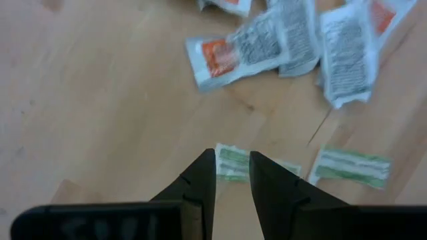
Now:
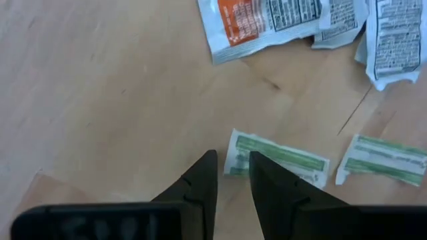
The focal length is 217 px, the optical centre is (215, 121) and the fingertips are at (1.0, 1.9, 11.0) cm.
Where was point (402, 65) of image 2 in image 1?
[353, 89]
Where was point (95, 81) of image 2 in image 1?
[107, 104]
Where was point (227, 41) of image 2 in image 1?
[209, 74]
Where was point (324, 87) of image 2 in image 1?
[291, 107]
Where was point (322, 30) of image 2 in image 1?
[285, 63]
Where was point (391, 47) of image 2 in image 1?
[342, 74]
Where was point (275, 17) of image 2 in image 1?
[246, 54]
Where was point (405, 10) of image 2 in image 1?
[350, 46]
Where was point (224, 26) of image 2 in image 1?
[206, 63]
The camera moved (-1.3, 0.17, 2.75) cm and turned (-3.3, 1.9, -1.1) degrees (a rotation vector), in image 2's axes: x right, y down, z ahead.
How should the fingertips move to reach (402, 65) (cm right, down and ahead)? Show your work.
In image 1: (353, 89)
Lens distortion: small
Without the rotation = (353, 89) rotated by (3.3, -1.9, 1.1) degrees = (345, 79)
Parallax in x = 345 - 402 = -57 px
Pixels from centre = 345 - 215 = 130 px
Depth = (focal length × move right - pixels from centre × move ahead) / parallax = (217 × (-1.3) - 130 × 2.75) / (-57) = (-282.1 - 357.5) / (-57) = -639.6 / (-57) = 11.2 cm
Right of the camera = (x - centre x) × depth / focal length = (402 - 215) × 11.2 / 217 = 9.7 cm
Down from the camera = (y - centre y) × depth / focal length = (65 - 121) × 11.2 / 217 = -2.9 cm
Offset = (right, down, depth) - fingertips = (9.7, -2.9, 11.2) - (1.0, 1.9, 11.0) = (8.7, -4.8, 0.2) cm
Between the fingers? no
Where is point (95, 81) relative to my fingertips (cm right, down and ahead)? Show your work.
In image 1: (107, 104)
Lens distortion: small, but the shift is too small to rely on once the turn is undone
Estimated depth ≈ 9.8 cm
Right of the camera = (x - centre x) × depth / focal length = (95 - 215) × 9.8 / 217 = -5.4 cm
Down from the camera = (y - centre y) × depth / focal length = (81 - 121) × 9.8 / 217 = -1.8 cm
Offset = (right, down, depth) - fingertips = (-5.4, -1.8, 9.8) - (1.0, 1.9, 11.0) = (-6.4, -3.7, -1.2) cm
Between the fingers? no
